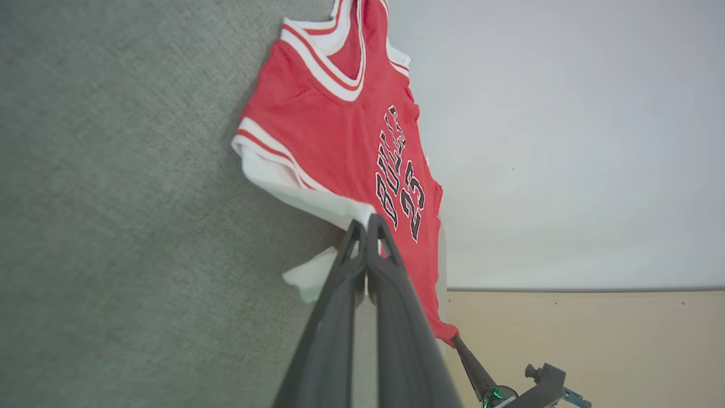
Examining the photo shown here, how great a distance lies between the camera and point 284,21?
0.18 meters

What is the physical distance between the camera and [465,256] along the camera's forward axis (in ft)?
3.71

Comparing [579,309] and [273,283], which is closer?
[273,283]

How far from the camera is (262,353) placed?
0.540ft

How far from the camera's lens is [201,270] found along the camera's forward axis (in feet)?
0.43

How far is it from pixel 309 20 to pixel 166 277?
206 millimetres

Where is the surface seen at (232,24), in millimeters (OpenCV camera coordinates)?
(-71, -104, 145)

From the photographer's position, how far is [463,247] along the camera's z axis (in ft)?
3.55

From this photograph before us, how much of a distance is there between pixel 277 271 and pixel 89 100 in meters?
0.12

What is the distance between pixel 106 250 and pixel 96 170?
1.18 inches

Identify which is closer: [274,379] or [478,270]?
[274,379]

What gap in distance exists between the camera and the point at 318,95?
201 millimetres

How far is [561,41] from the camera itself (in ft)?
1.64

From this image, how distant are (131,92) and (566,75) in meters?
0.71

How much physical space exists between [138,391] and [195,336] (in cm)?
2.9

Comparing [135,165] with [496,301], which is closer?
[135,165]

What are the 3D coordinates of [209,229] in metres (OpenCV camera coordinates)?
(-0.076, 0.007, 0.135)

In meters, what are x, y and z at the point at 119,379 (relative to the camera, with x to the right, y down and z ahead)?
(-0.096, 0.065, 0.103)

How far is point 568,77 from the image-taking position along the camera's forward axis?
1.794 ft

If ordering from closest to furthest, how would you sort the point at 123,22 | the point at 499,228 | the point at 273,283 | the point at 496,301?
the point at 123,22
the point at 273,283
the point at 499,228
the point at 496,301

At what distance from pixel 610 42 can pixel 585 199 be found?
461 millimetres

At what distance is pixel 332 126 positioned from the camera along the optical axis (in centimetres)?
21.2

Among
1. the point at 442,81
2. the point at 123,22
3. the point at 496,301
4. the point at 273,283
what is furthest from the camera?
the point at 496,301
